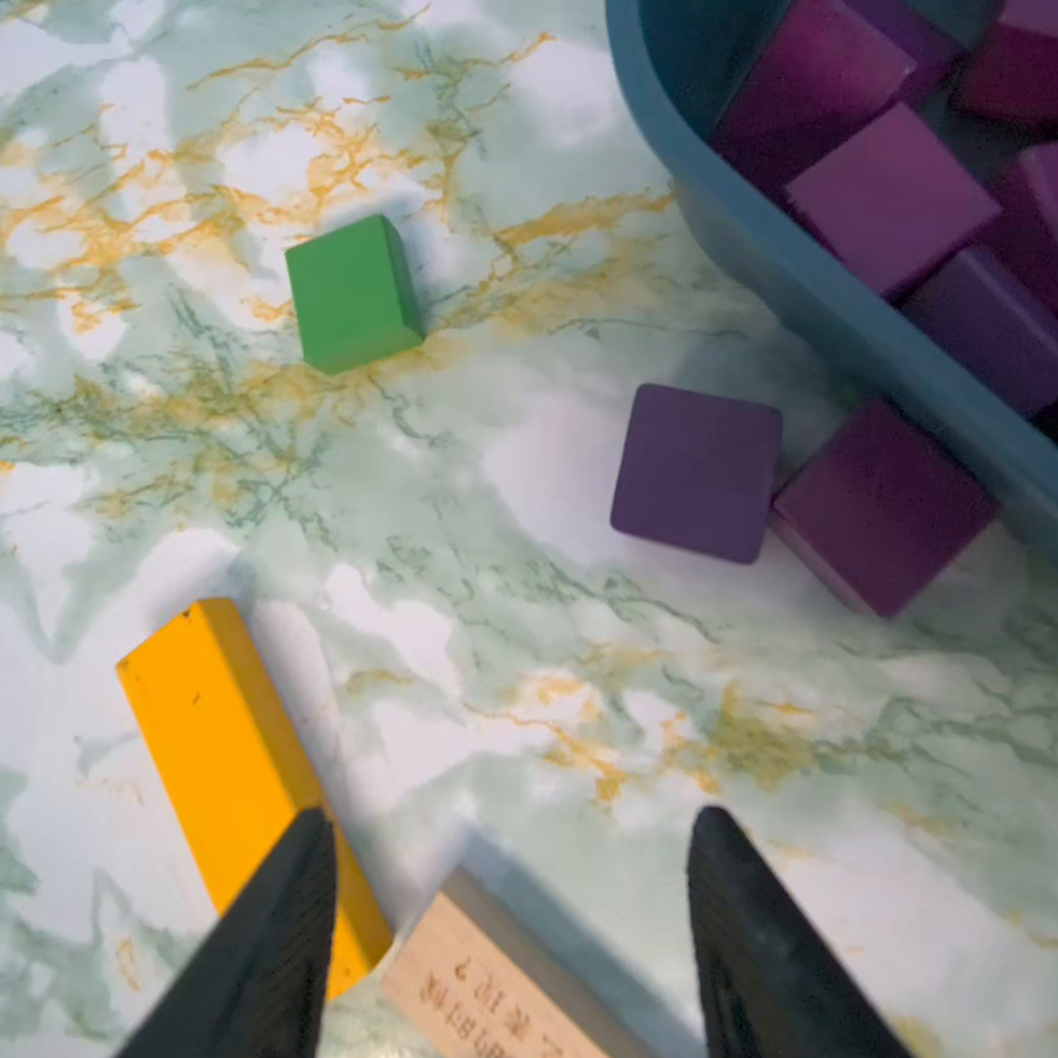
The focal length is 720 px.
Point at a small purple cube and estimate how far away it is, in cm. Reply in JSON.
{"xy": [698, 471], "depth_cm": 14.8}
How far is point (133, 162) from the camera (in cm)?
23.2
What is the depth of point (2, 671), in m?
0.213
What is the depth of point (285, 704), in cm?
19.0
